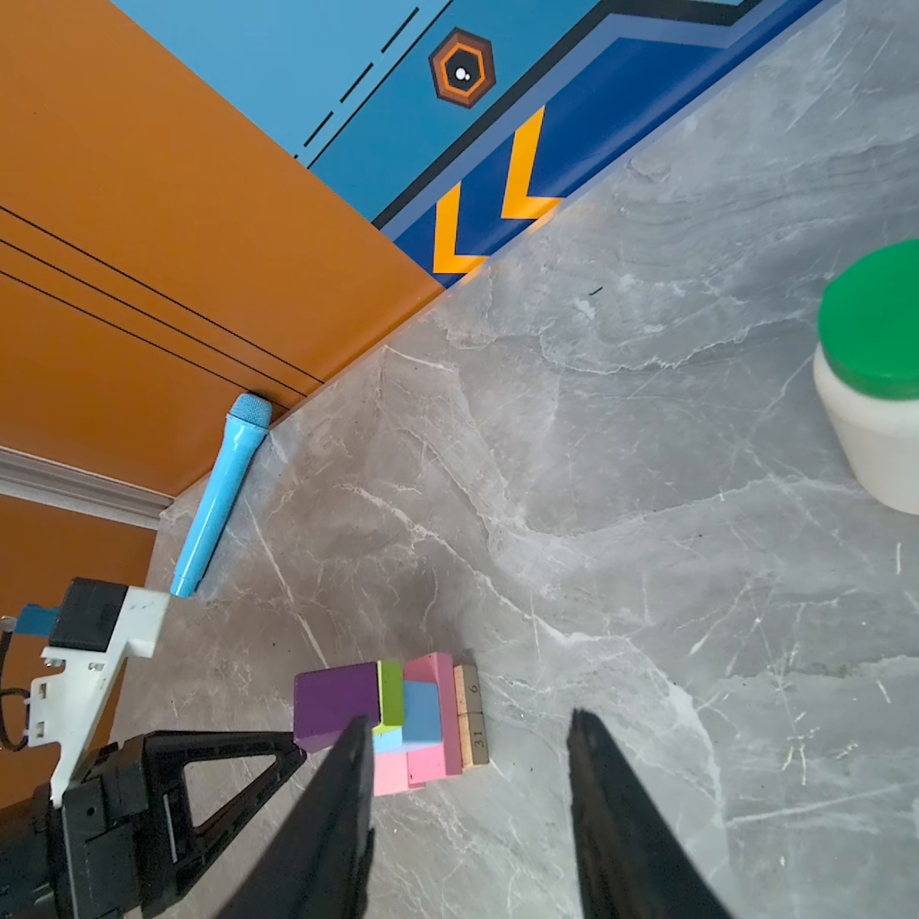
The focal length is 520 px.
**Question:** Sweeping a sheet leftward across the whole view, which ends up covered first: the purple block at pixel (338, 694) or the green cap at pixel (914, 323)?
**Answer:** the green cap

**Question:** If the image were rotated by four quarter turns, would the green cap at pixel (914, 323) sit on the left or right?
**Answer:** right

